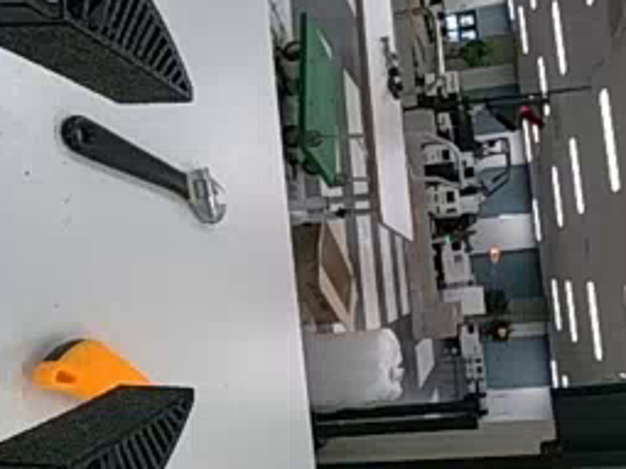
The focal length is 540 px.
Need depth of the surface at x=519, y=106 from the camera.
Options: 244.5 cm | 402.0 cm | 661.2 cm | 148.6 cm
661.2 cm
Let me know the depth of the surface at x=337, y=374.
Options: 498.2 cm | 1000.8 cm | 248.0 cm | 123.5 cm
248.0 cm
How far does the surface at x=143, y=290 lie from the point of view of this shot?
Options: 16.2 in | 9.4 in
16.2 in
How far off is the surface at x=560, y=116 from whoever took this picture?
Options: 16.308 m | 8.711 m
8.711 m
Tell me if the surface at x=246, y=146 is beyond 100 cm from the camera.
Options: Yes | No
No
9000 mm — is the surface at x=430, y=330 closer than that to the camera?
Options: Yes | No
Yes
